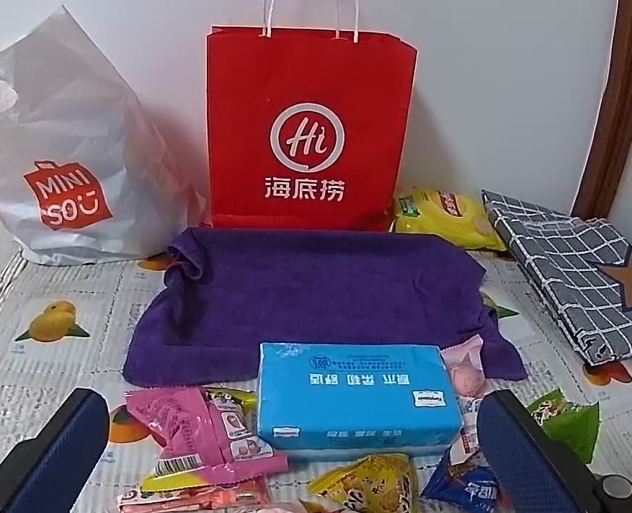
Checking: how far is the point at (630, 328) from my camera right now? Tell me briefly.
The point at (630, 328) has a depth from the camera of 0.451 meters.
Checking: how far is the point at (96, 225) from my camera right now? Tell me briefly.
The point at (96, 225) has a depth from the camera of 0.467 meters.
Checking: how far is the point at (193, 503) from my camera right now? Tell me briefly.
The point at (193, 503) has a depth from the camera of 0.269 meters.
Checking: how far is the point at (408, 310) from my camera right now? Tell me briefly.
The point at (408, 310) has a depth from the camera of 0.488 meters.
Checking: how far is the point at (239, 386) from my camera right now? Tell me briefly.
The point at (239, 386) has a depth from the camera of 0.384 meters.
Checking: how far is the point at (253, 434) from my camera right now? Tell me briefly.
The point at (253, 434) has a depth from the camera of 0.304 meters.
